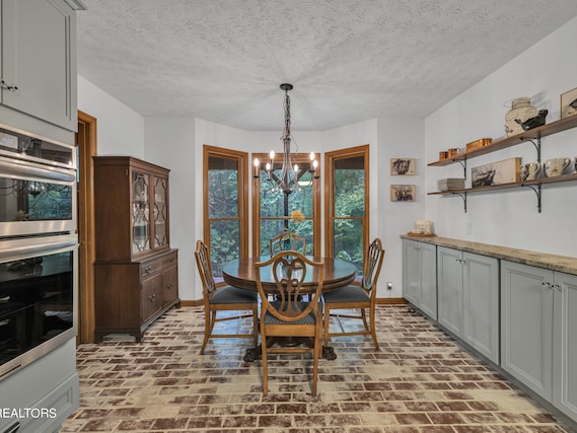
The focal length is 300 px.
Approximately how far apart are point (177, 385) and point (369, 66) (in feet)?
10.5

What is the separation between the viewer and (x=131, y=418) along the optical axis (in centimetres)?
198

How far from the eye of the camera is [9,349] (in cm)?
139

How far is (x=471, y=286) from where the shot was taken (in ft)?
8.95

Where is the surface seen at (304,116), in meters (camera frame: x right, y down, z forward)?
(0.23, -1.41, 4.24)

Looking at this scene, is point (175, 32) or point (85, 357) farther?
point (85, 357)

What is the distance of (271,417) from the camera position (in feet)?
6.47

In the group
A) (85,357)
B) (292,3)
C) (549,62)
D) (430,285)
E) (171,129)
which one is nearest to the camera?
(292,3)

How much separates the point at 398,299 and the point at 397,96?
108 inches

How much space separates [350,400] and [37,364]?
191 centimetres

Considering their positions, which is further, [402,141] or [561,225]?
[402,141]

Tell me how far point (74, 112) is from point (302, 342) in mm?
2604

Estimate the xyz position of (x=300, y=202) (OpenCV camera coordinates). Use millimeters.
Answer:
(202, -239, 5050)

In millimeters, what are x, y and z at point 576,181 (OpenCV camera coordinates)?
(2057, -254, 2148)

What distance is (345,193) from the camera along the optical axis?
4820 mm

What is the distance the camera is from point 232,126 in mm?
4738

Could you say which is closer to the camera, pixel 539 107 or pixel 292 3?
pixel 292 3

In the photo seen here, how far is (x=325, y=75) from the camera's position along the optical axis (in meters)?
3.01

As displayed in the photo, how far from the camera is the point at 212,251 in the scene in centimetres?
463

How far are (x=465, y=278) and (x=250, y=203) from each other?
10.6 ft

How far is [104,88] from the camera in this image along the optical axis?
3341 mm

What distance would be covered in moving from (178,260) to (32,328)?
9.15 feet

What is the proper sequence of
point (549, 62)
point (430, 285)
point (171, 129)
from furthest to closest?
point (171, 129) > point (430, 285) > point (549, 62)
